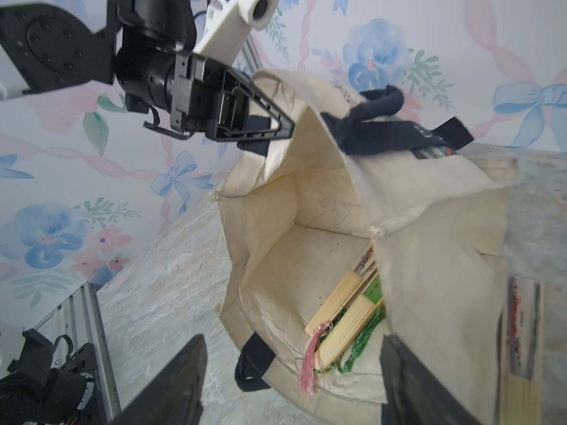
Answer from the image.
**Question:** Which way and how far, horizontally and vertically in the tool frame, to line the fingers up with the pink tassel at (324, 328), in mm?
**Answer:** 29 millimeters right; 188 millimeters down

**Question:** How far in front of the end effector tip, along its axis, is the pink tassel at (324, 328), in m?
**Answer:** Approximately 0.162 meters

